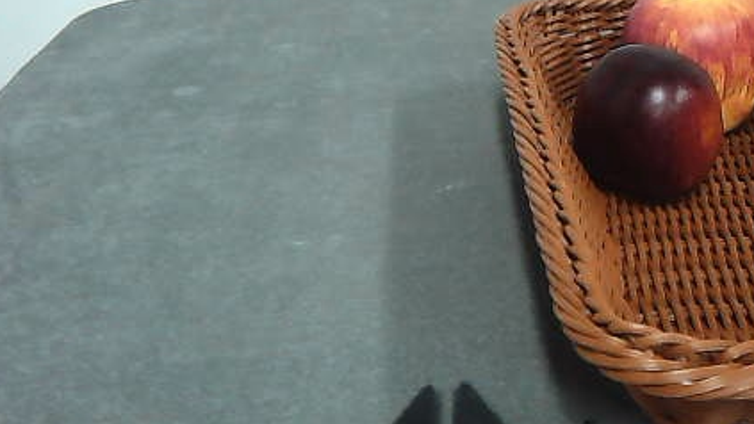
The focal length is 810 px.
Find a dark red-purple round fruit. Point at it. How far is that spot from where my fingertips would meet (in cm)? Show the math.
Where the fingertips would meet: at (454, 409), depth ≈ 12.3 cm
Dark red-purple round fruit: at (646, 111), depth ≈ 32.8 cm
Ahead = object depth - fingertip depth = 32.8 - 12.3 = 20.5 cm
Right of the fingertips ≈ 7.9 cm
Down from the fingertips ≈ -7.2 cm
Straight-line distance = sqrt(ahead^2 + right^2 + down^2) = sqrt(20.5^2 + 7.9^2 + (-7.2)^2) = 23.1 cm
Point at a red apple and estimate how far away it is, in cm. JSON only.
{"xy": [706, 18], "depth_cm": 36.5}
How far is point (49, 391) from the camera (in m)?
0.30
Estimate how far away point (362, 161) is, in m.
0.43
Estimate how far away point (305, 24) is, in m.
0.63
